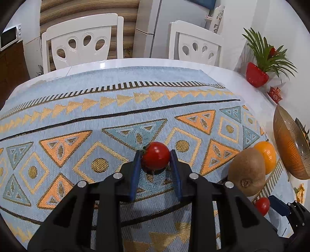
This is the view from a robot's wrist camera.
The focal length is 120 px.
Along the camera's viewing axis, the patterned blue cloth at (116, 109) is 162 mm out.
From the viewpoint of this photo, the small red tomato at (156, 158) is 107 mm away.
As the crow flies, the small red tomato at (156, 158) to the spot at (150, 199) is 43 mm.
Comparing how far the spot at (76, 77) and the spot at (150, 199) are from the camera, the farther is the spot at (76, 77).
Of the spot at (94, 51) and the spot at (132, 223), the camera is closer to the spot at (132, 223).
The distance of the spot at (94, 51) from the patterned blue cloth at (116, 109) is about 398 mm.
